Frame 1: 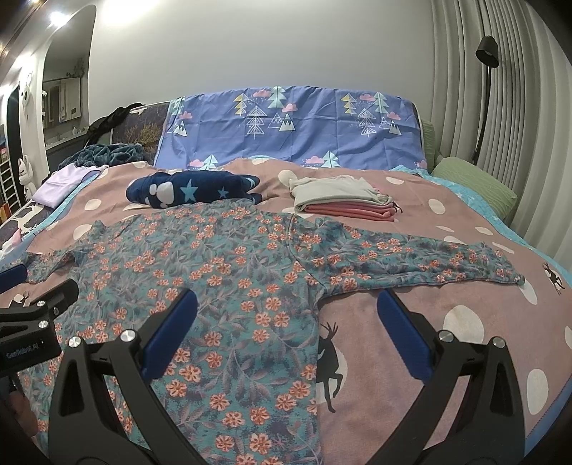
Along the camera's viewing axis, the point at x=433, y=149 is 1.088 meters out.
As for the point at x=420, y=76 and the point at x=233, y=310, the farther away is the point at x=420, y=76.
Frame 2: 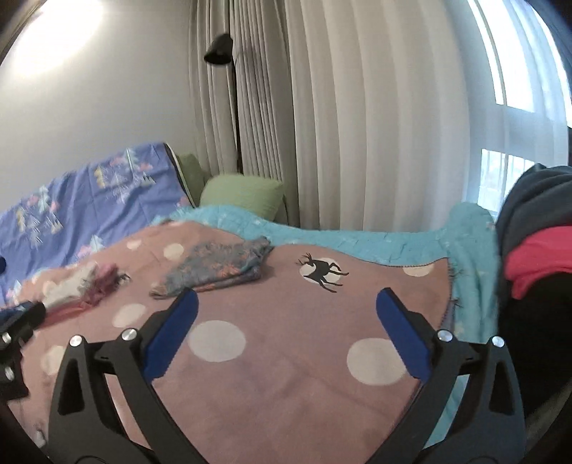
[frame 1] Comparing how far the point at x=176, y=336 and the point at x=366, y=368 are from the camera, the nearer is the point at x=176, y=336.
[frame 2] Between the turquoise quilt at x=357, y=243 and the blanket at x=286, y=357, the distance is 0.274 meters.
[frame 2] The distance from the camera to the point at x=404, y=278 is 0.264 meters.
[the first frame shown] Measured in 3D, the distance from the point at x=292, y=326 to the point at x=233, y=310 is 0.073 meters.
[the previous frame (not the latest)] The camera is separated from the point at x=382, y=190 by 0.668 meters.
